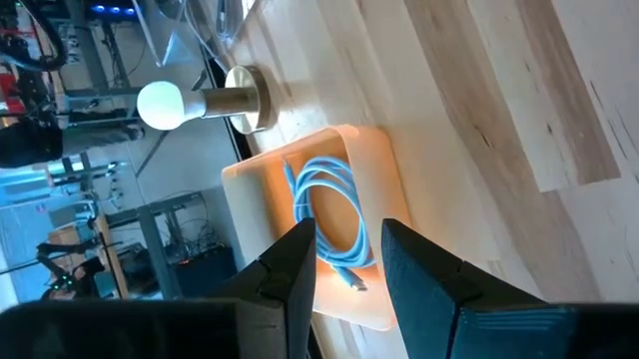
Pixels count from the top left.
depth at the orange bin at (278, 187) ... 478 mm
the surface at (121, 86) depth value ... 3325 mm
direct distance the orange bin at (278, 187)–the surface at (185, 28) ... 314 mm
the surface at (146, 221) to the surface at (47, 90) straight line ... 1485 mm
